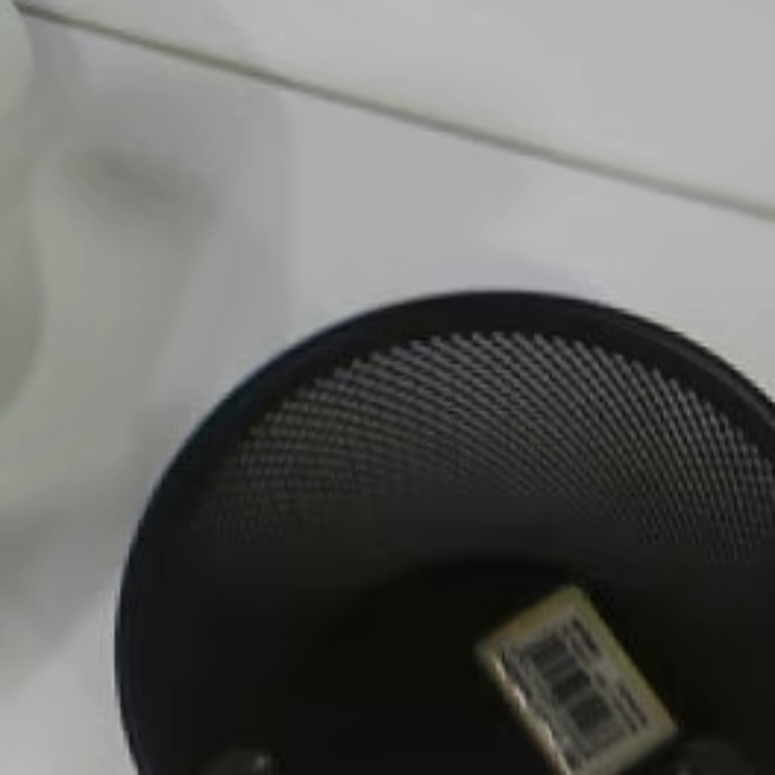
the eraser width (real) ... 2 cm
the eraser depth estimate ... 25 cm
